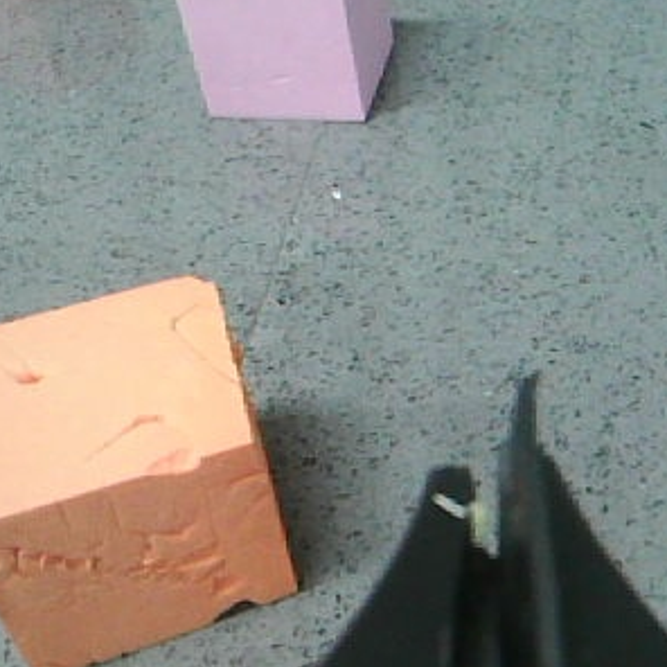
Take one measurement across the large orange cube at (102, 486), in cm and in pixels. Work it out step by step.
True size ~ 8.3 cm
Edge pixels: (56, 310), (144, 648)
Size in the image = sqrt((144 - 56)**2 + (648 - 310)**2) = 349 px
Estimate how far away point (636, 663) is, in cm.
7.7
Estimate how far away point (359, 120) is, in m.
0.427
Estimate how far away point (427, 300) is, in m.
0.352
